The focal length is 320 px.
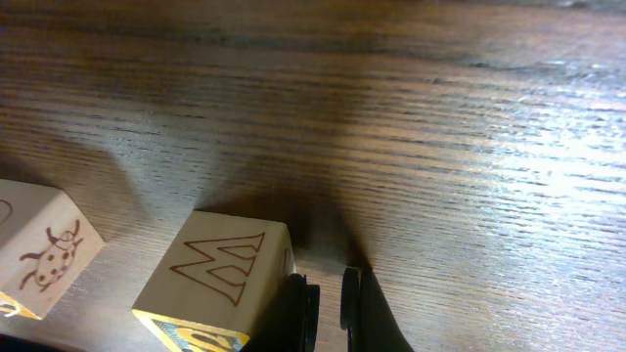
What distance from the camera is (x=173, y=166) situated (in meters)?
0.081

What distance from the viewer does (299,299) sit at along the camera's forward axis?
0.073 meters

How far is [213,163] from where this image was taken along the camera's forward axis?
0.254 ft

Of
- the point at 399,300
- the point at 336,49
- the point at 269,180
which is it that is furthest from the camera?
the point at 399,300

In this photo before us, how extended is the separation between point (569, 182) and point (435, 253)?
3.4 centimetres

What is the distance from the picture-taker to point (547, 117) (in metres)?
0.052

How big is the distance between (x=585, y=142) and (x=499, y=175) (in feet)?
0.046

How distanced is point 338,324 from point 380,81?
0.103 meters

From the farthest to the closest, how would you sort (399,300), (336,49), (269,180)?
(399,300)
(269,180)
(336,49)

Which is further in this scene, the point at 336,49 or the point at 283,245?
the point at 283,245

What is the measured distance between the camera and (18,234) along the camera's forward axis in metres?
0.090

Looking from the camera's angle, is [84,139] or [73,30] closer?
[73,30]

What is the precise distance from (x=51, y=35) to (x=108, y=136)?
2.5 cm

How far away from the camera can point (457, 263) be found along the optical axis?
0.082m

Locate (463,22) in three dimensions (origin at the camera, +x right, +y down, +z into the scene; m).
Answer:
(0.022, -0.022, 0.046)

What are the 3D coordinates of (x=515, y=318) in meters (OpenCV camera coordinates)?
(0.061, 0.043, 0.093)

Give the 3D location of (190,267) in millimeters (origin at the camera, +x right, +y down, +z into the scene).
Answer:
(-31, 24, 81)

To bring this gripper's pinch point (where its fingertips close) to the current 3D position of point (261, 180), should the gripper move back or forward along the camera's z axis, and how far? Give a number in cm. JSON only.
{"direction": "back", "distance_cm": 1.7}

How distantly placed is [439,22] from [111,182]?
0.306 ft

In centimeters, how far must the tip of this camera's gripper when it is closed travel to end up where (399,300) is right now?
3.0

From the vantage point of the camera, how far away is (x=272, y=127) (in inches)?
2.60

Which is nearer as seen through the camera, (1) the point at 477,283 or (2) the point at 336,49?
(2) the point at 336,49

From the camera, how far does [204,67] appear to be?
0.197 ft

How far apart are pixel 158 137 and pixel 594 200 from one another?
0.306 feet

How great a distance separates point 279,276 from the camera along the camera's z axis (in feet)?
0.275

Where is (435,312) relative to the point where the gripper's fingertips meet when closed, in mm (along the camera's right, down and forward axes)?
(41, 9, 7)

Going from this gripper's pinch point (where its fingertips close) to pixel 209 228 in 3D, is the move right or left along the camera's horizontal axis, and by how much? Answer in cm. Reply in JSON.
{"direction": "left", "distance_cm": 2.8}
